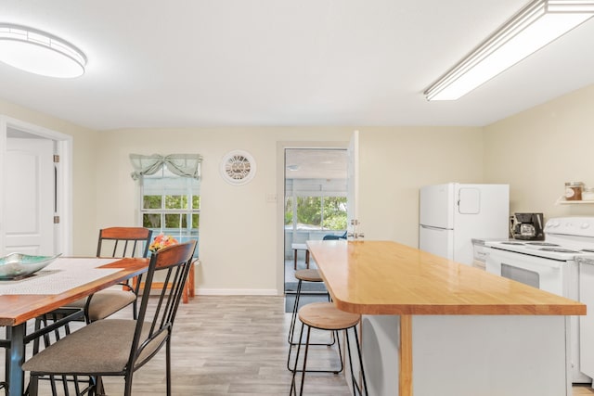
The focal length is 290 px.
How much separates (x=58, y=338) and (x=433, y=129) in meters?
4.30

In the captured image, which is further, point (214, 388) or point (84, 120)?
point (84, 120)

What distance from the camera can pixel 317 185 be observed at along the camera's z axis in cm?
790

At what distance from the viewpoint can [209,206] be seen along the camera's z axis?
3.97 meters

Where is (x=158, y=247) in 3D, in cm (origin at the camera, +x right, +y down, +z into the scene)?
(-155, 55, 320)

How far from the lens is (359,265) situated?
5.04ft

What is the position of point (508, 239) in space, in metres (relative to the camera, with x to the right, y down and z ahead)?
(2.25, 0.45, 3.05)

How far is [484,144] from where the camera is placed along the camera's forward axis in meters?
3.87

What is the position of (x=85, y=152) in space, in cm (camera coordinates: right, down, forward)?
(-287, -62, 389)

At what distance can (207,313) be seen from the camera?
3244mm

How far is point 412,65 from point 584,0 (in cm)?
94

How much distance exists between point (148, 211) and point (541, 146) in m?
4.81

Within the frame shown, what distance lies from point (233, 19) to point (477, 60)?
163cm

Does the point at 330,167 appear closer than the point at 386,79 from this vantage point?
No

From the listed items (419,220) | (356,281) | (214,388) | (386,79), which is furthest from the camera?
(419,220)

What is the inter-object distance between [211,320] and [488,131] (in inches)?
163

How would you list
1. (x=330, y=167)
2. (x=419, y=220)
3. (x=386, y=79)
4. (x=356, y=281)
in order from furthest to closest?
(x=330, y=167) → (x=419, y=220) → (x=386, y=79) → (x=356, y=281)

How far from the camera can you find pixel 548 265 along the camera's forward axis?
2.01 metres

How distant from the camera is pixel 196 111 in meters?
3.29

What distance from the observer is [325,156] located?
565cm

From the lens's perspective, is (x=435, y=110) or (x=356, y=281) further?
(x=435, y=110)

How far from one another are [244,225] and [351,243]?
6.04ft

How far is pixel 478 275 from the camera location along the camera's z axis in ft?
4.21
